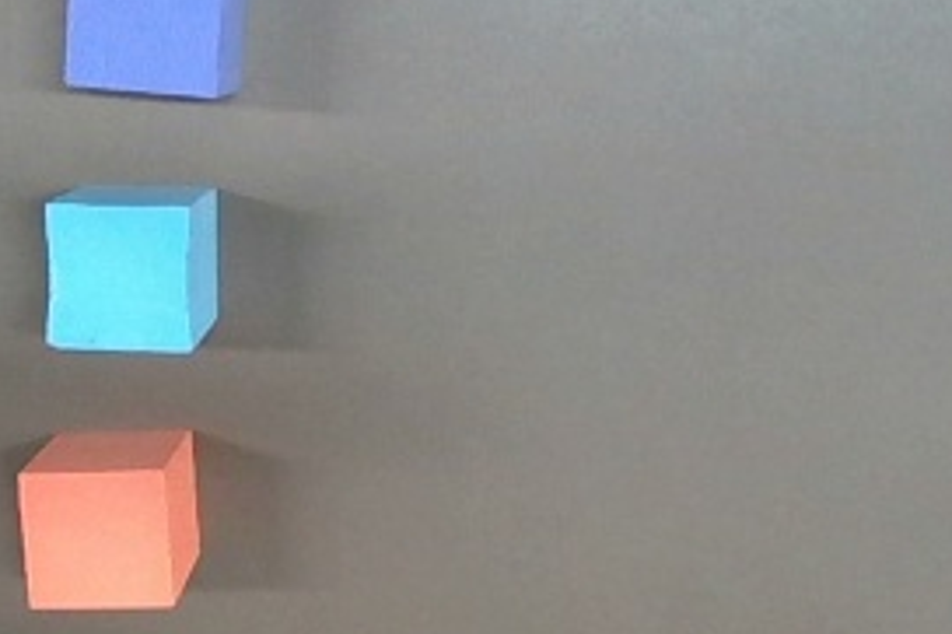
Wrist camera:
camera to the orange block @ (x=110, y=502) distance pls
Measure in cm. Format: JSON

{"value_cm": 56.2}

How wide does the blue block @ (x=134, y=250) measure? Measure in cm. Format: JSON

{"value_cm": 6.9}

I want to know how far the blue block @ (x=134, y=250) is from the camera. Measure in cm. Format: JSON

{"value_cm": 54.0}

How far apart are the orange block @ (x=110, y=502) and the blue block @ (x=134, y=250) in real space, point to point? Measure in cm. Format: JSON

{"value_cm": 10.8}

